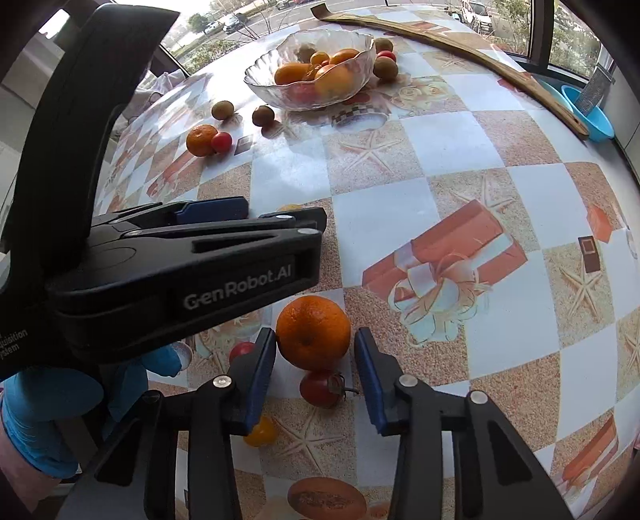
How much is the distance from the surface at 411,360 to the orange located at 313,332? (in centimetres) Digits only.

5.7

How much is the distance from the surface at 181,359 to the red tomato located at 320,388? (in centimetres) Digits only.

12.7

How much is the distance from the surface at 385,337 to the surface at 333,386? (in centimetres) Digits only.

3.9

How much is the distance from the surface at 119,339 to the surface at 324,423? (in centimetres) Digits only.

12.1

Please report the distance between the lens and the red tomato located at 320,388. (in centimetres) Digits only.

11.5

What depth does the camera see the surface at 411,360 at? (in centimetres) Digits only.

12.0

